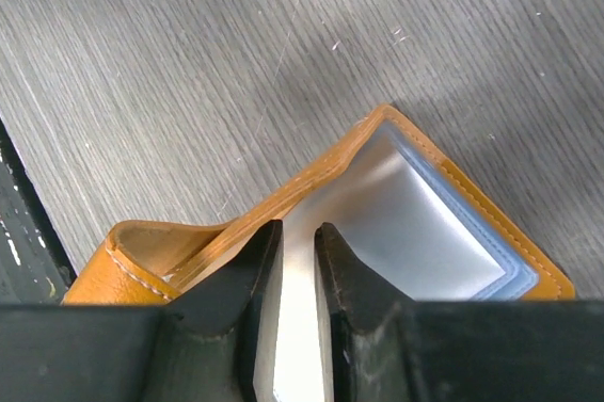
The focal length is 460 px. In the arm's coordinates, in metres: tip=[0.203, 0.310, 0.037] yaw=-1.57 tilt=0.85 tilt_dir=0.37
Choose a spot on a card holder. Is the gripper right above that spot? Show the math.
Card holder: pixel (422, 226)
Going straight down, the gripper lands at: (324, 217)
Error right in the image ≈ 0.036 m
Error up in the image ≈ 0.000 m
Image right, in the arm's axes = (cos(yaw), sin(yaw)) = (cos(-1.57), sin(-1.57)) = (0.001, -1.000)
Image up, in the arm's axes = (-sin(yaw), cos(yaw)) = (1.000, 0.001)
Move = error right · image right + error up · image up = 0.036 · (0.001, -1.000) + 0.000 · (1.000, 0.001) = (0.000, -0.036) m
Goal = tip + move = (0.203, 0.310) + (0.000, -0.036) = (0.203, 0.274) m
Distance to move = √(0.000² + (-0.036)²) = 0.036 m
Lined up (within 0.02 m)? 0.036 ≥ 0.02, so no
